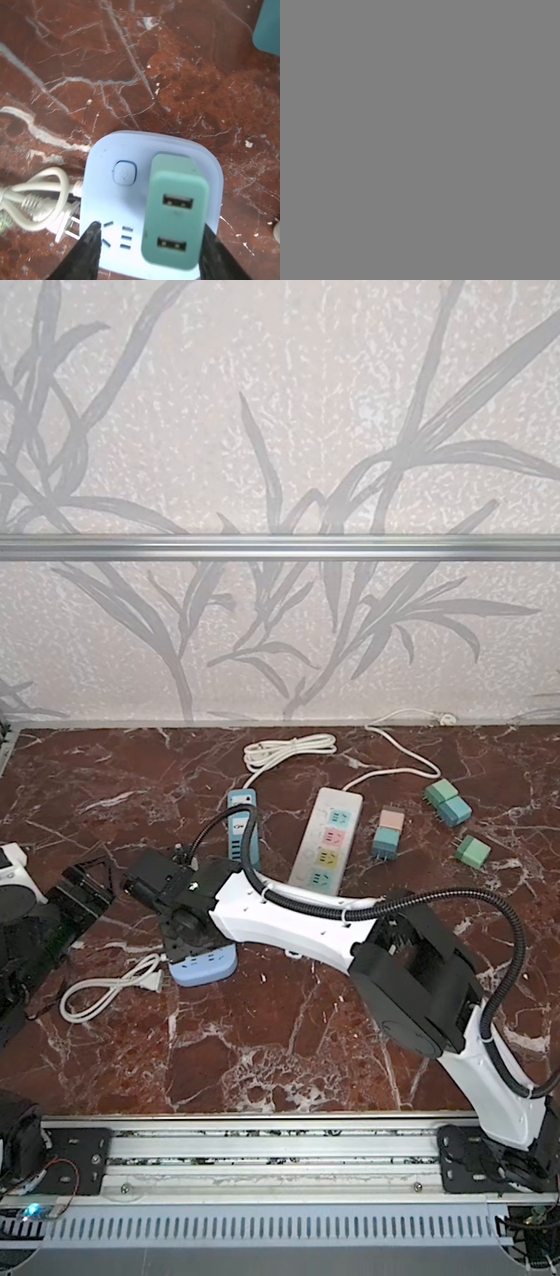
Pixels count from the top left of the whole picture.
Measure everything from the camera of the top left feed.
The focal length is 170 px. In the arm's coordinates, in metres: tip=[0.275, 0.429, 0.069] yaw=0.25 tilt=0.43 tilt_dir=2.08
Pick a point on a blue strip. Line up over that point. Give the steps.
Blue strip: at (110, 150)
Where the gripper would land: (144, 229)
Offset right in the picture ≈ -0.026 m
Offset up in the picture ≈ 0.037 m
Picture right, in the arm's axes = (cos(yaw), sin(yaw)) = (cos(0.25), sin(0.25)) = (0.969, 0.247)
Picture up, in the arm's axes = (-sin(yaw), cos(yaw)) = (-0.247, 0.969)
Move = offset right · picture right + offset up · picture up = -0.026 · (0.969, 0.247) + 0.037 · (-0.247, 0.969) = (-0.034, 0.029) m
New position = tip + move = (0.275, 0.429) + (-0.034, 0.029) = (0.241, 0.458) m
Length of the move = √((-0.034)² + 0.029²) = 0.045 m
Lined up before the move (within 0.02 m)? 0.045 ≥ 0.02, so no
